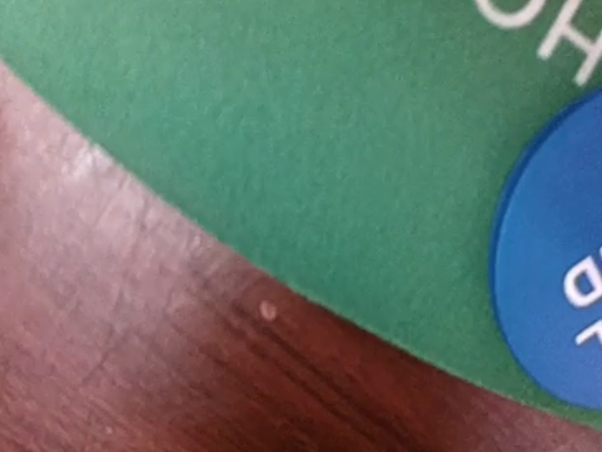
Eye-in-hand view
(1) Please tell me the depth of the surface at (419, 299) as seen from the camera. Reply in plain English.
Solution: It's 2.9 inches away.
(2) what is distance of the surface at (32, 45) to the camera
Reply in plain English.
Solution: 2.6 inches, roughly.
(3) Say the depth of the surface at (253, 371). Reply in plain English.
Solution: About 3.2 inches from the camera.
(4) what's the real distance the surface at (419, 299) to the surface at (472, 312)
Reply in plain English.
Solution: Estimated: 0.3 inches.
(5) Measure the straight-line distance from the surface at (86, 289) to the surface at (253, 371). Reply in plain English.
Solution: It comes to 1.1 inches.
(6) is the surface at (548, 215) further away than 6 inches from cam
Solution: No.
